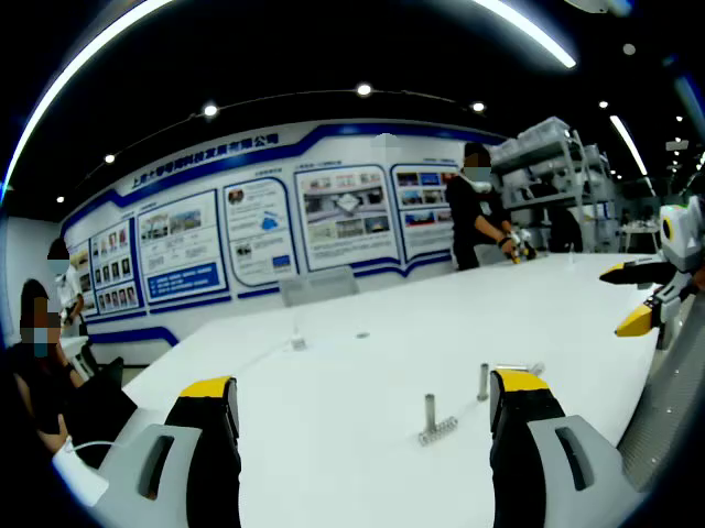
> Tell me the distance between the camera and the surface at [213, 185]. No need to be exact.
Depth: 6 feet.
> Report the depth value at the surface at [492, 162]. No need to be exact.
Depth: 8 feet.
> I want to know how far the surface at [291, 399] is from the camera. No need to be exact.
Somewhere near 1 foot.
> Give me the range from the camera to the surface at [404, 271]. No need to be exact.
The camera is 8 feet from the surface at [404, 271].
> Looking at this photo, what's the depth of the surface at [431, 177]? No need to be exact.
That's 8 feet.
> Identify whichever of the pins at [430, 413] and the surface at [278, 278] lies farther from the camera.
The surface at [278, 278] sits farther back.
> What's the camera's distance to the surface at [390, 138]? No need to be exact.
8 feet, roughly.
> How much is the distance from the pins at [430, 413] to the surface at [278, 278]? No need to be exact.
Looks like 7 feet.
